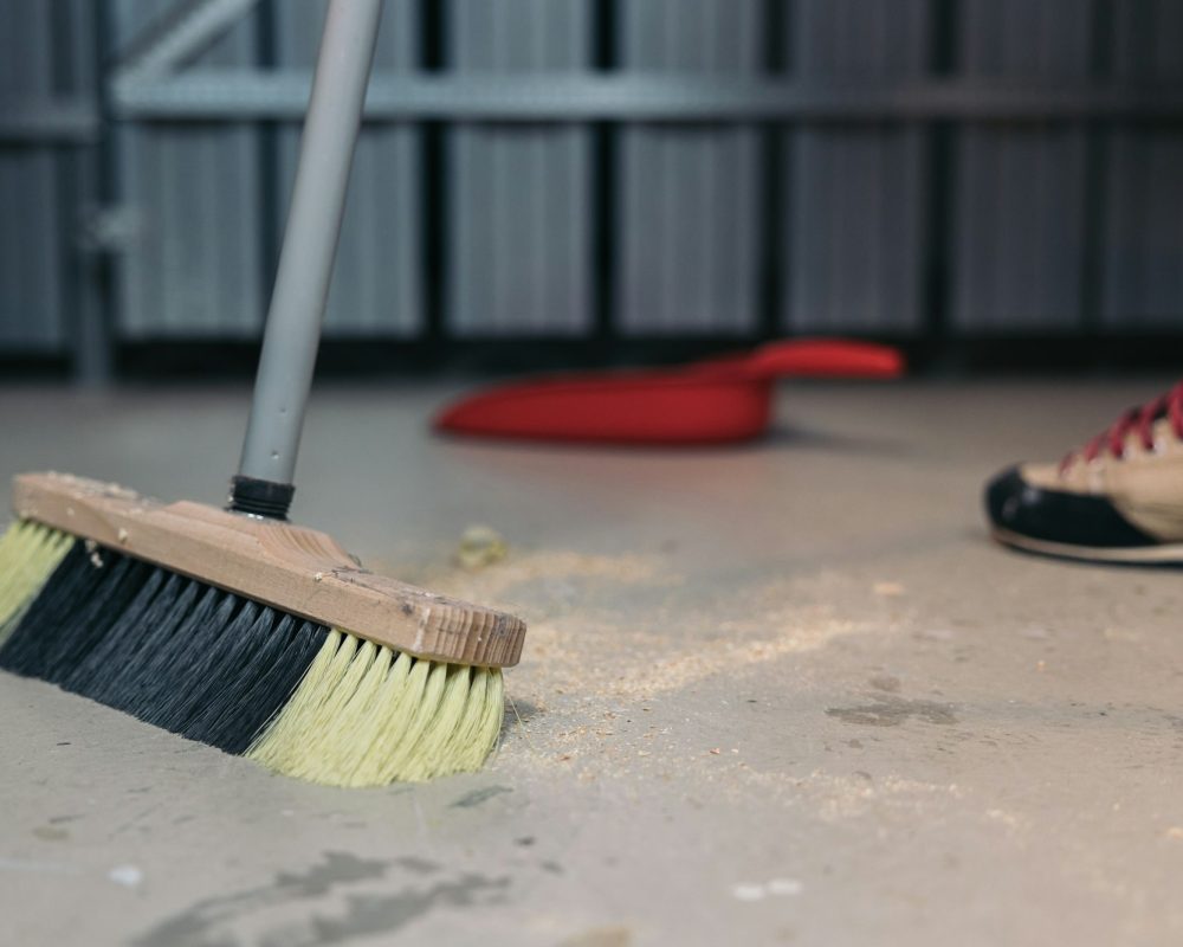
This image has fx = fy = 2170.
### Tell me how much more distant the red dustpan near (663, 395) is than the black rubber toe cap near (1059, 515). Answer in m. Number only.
0.46

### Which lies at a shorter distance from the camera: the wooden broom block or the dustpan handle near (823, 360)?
wooden broom block

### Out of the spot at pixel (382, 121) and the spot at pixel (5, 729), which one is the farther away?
spot at pixel (382, 121)

